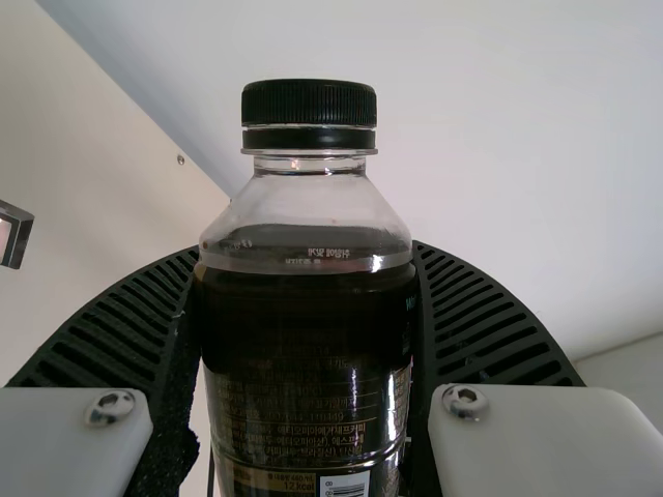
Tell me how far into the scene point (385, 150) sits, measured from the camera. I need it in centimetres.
63.5 cm.
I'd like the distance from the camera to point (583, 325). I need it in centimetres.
116.7 cm.
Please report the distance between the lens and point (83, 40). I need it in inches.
19.5 in.
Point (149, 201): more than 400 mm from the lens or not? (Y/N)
Y.
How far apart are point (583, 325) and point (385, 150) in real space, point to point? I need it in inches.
36.4 in.
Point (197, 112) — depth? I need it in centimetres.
60.7 cm.
